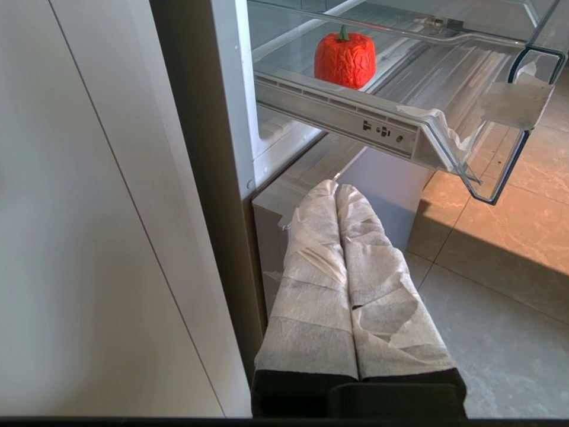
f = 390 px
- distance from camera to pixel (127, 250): 0.35 meters
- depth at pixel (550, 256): 1.33 meters
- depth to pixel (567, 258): 1.32 meters
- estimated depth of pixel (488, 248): 1.36 meters
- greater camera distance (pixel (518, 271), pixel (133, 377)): Pixel (518, 271)
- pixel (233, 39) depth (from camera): 0.33 meters
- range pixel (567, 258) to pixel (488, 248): 0.27 meters
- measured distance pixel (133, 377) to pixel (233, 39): 0.37 meters
